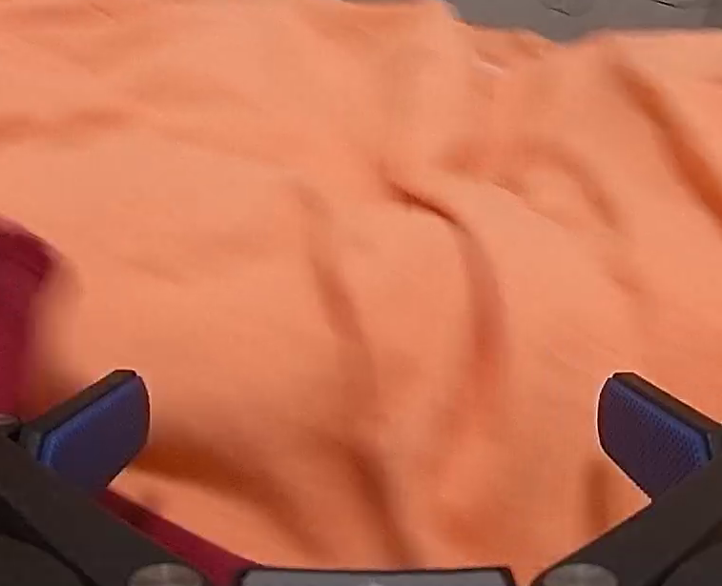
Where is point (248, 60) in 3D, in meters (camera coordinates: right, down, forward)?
(-0.066, -0.133, 0.388)

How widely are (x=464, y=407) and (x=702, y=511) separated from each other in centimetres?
10.3

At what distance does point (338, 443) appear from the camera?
0.173m

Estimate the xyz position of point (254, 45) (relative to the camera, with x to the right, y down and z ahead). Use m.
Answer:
(-0.066, -0.149, 0.406)

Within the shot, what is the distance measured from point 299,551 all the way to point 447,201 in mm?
130

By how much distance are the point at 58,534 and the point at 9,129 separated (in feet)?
0.894

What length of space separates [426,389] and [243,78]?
0.840ft

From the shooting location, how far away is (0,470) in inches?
2.96

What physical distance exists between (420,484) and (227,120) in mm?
226

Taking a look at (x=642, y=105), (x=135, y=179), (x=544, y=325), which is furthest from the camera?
(x=642, y=105)

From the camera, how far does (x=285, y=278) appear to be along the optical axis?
208 millimetres

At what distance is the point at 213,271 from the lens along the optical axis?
0.689 feet

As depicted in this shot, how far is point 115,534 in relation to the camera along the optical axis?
0.220 feet

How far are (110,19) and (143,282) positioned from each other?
297mm

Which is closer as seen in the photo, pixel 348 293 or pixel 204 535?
pixel 204 535

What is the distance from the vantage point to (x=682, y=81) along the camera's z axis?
32.5 centimetres

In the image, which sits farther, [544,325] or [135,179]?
[135,179]

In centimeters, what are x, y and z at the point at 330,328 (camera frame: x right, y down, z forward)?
(-0.8, 1.0, 19.2)

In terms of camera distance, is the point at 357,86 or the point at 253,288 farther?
the point at 357,86

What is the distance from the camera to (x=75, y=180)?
0.254m

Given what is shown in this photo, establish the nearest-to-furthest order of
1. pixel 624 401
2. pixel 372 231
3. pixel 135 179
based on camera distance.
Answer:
pixel 624 401 → pixel 372 231 → pixel 135 179

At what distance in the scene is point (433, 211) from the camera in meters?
0.240

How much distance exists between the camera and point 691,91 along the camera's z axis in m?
0.311
